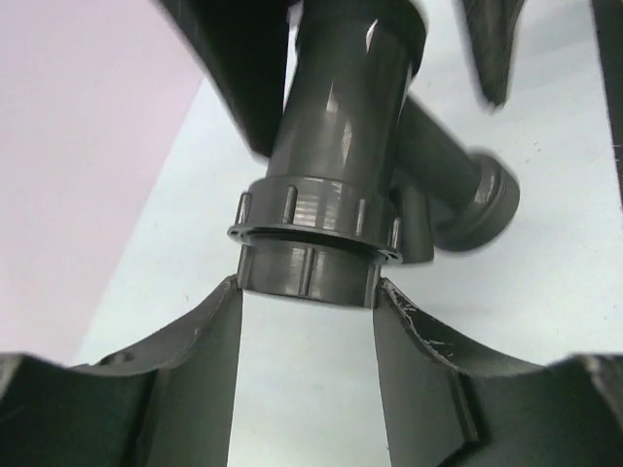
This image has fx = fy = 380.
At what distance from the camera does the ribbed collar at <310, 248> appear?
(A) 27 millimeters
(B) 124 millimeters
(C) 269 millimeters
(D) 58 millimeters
(B) 124 millimeters
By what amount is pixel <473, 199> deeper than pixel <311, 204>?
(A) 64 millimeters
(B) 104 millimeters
(A) 64 millimeters
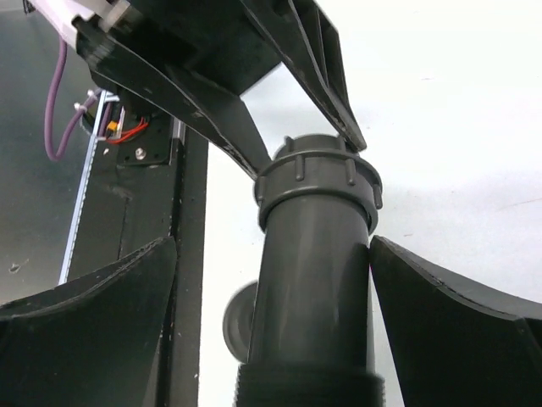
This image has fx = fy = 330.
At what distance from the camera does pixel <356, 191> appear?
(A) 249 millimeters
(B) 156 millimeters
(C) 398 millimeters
(B) 156 millimeters
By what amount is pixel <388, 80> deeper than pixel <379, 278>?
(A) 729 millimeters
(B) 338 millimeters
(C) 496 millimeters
(B) 338 millimeters
